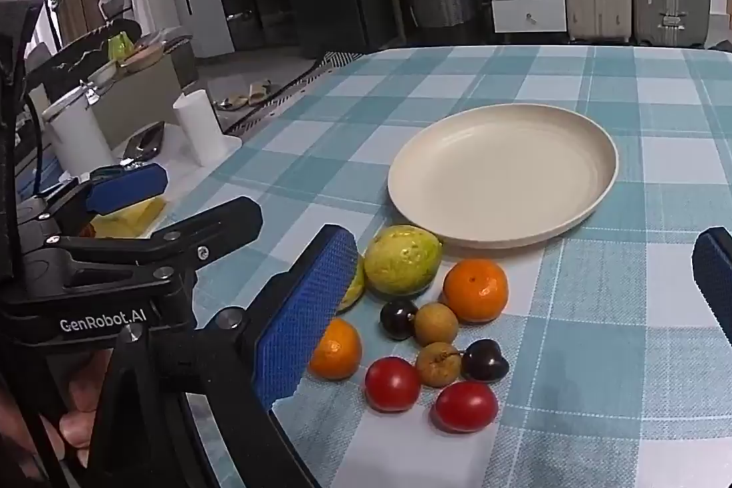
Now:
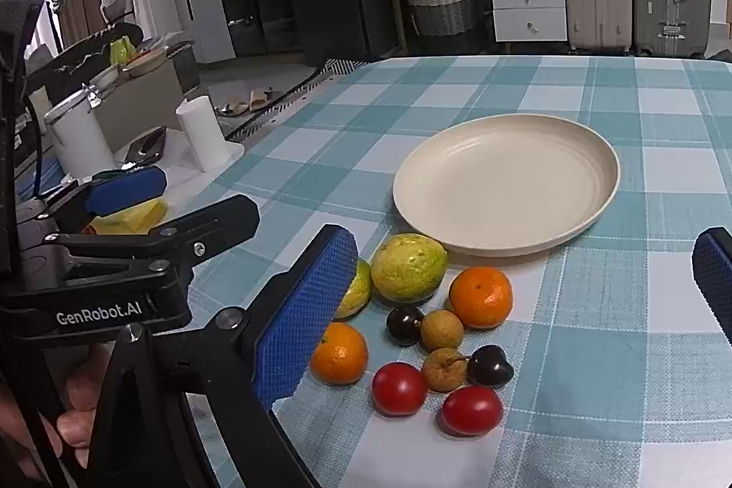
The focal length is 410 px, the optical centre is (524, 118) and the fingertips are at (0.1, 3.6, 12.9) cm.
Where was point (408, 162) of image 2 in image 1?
[403, 153]
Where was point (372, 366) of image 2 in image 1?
[365, 360]
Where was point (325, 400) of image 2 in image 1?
[320, 397]
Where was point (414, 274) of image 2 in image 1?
[407, 266]
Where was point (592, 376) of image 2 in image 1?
[589, 371]
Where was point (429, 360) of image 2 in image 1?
[422, 354]
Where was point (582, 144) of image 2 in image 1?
[580, 134]
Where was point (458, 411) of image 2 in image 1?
[452, 407]
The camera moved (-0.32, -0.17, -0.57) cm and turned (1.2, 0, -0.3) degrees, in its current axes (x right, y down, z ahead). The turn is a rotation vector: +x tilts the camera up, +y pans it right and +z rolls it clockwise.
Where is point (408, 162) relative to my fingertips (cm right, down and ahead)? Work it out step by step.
Same point in image 1: (403, 153)
Lens distortion: small
Without the rotation = (403, 153) rotated by (-1.2, 0, 0.3) degrees = (403, 161)
Shift in x = 403 − 408 = -5 px, too small to triangulate
Depth ≈ 37.1 cm
Right of the camera ≈ -10.9 cm
Down from the camera ≈ 4.1 cm
Offset = (right, down, depth) − fingertips = (-10.9, 4.1, 37.1) − (0.1, 3.6, 12.9) = (-11.0, 0.5, 24.2) cm
Between the fingers? no
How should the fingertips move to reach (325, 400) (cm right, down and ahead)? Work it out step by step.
Same point in image 1: (320, 397)
Lens distortion: too large to triangulate
Depth ≈ 18.2 cm
Right of the camera ≈ -12.1 cm
Down from the camera ≈ 17.1 cm
Offset = (right, down, depth) − fingertips = (-12.1, 17.1, 18.2) − (0.1, 3.6, 12.9) = (-12.2, 13.5, 5.3) cm
Between the fingers? no
